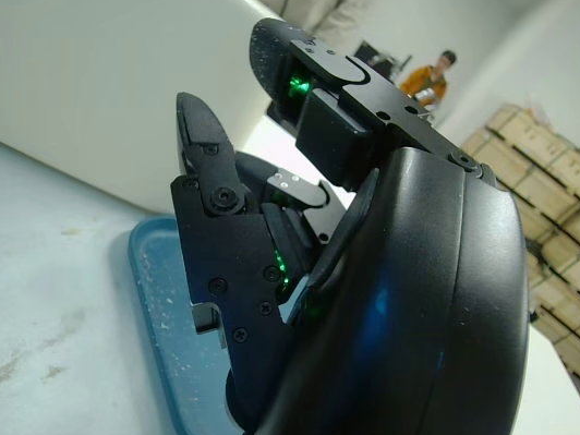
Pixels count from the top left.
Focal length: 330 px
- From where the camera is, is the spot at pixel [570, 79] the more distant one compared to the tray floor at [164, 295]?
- yes
